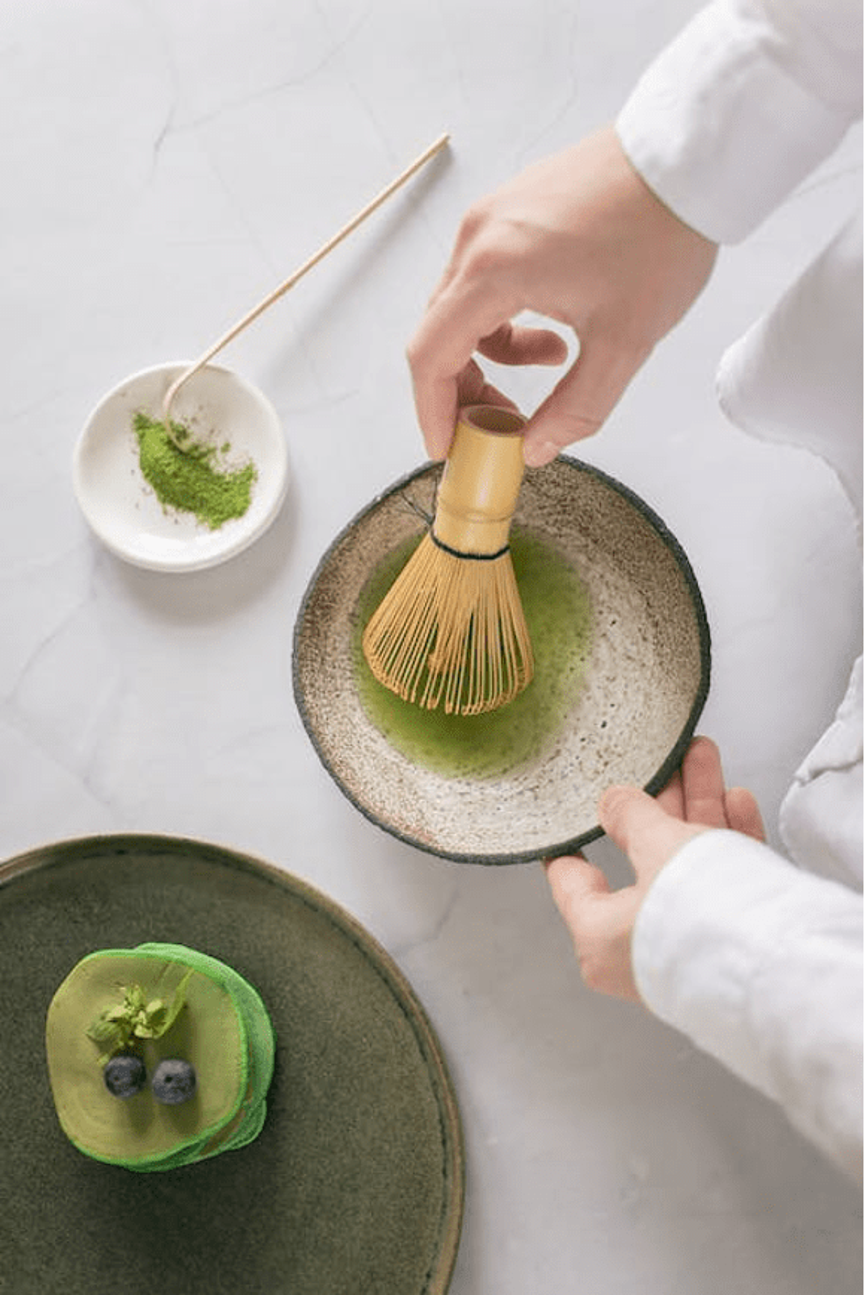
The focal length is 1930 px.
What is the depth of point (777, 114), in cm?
55.2
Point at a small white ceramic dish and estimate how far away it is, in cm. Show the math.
Position in the image: (137, 500)
Edges: (91, 527), (270, 405)
Size in the image = sqrt((270 - 91)**2 + (527 - 405)**2) = 217 px
Real size ~ 8.7 cm
Distance = focal length * real size / size in the image = 1930 * 8.7 / 217 = 77.4 cm
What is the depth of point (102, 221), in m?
0.784
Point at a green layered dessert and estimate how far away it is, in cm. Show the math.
Position in the image: (158, 1057)
Edges: (54, 997), (263, 1119)
Size in the image = sqrt((263 - 54)**2 + (1119 - 997)**2) = 242 px
Real size ~ 9.0 cm
Distance = focal length * real size / size in the image = 1930 * 9.0 / 242 = 71.8 cm
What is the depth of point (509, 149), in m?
0.765
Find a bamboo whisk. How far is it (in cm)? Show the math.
Position in the image: (461, 584)
Edges: (431, 709), (494, 408)
Size in the image = sqrt((494 - 431)**2 + (709 - 408)**2) = 308 px
Real size ~ 11.6 cm
Distance = focal length * real size / size in the image = 1930 * 11.6 / 308 = 72.7 cm
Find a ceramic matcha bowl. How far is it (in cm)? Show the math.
Position in the image: (571, 694)
Edges: (327, 769), (694, 581)
Size in the image = sqrt((694 - 327)**2 + (769 - 581)**2) = 412 px
Real size ~ 15.8 cm
Distance = focal length * real size / size in the image = 1930 * 15.8 / 412 = 74.0 cm
